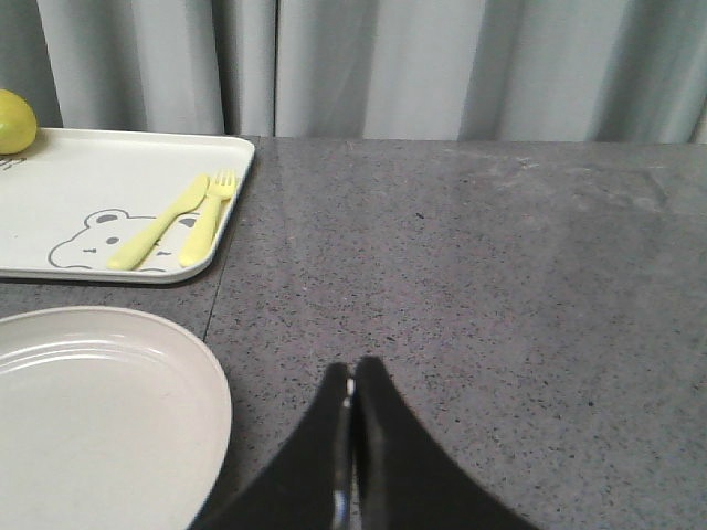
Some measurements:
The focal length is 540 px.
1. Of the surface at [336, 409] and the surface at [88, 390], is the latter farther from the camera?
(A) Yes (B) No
A
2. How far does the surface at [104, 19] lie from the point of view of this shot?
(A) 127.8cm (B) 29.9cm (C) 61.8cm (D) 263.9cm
C
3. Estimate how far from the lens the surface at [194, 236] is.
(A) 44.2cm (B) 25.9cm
A
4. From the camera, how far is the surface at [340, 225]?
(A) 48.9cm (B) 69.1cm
A
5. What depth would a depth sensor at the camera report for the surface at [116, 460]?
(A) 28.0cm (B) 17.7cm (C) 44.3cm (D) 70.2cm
A
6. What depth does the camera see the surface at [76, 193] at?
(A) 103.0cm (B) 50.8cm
B
